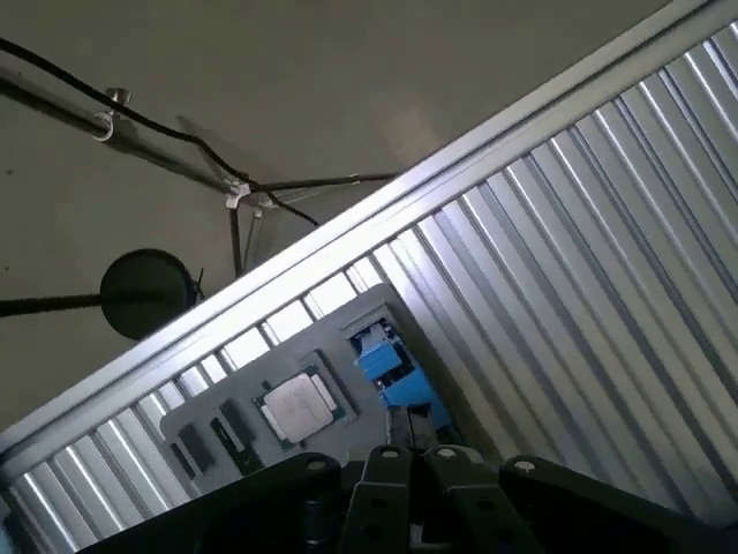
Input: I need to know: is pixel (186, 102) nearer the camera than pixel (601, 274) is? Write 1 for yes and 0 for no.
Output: 0
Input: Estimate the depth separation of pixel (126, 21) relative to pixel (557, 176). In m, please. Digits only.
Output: 0.80
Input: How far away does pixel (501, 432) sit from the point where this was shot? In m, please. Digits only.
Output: 0.35
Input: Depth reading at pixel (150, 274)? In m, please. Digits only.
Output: 1.06
